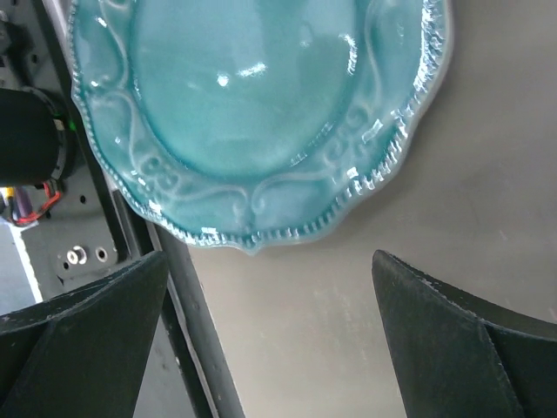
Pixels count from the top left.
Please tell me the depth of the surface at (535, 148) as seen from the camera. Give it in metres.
0.140 m
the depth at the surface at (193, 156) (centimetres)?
19.1 cm
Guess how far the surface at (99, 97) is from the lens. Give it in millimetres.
198 mm
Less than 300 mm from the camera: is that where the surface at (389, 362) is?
yes
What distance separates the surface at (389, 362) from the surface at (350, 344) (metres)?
0.022 m
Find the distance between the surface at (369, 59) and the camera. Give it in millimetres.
140 mm
